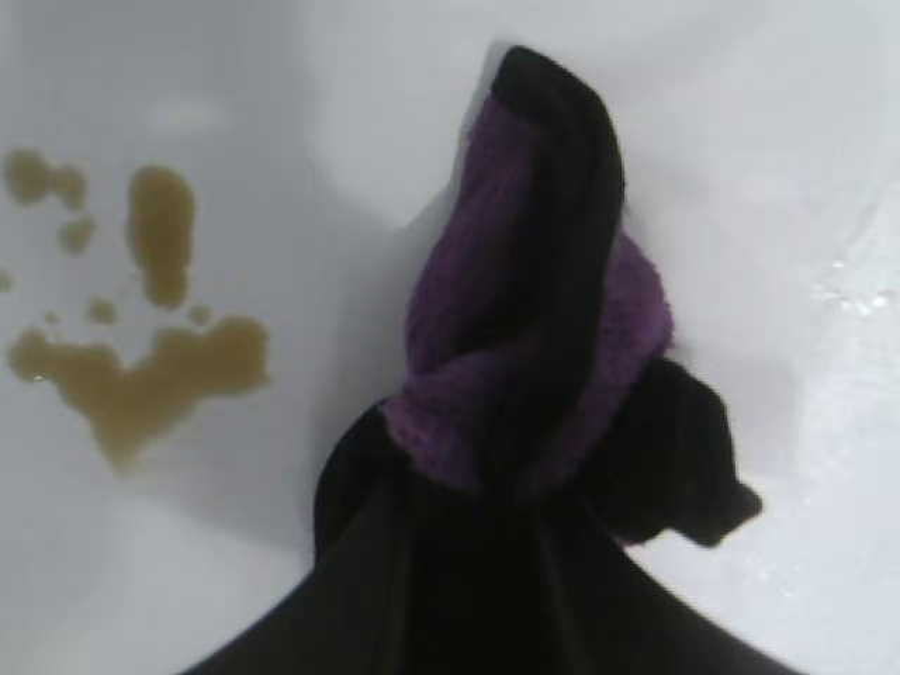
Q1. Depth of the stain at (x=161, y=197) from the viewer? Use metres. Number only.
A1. 0.137

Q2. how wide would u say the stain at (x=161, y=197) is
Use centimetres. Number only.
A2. 1.2

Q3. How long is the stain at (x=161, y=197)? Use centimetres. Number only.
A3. 2.6

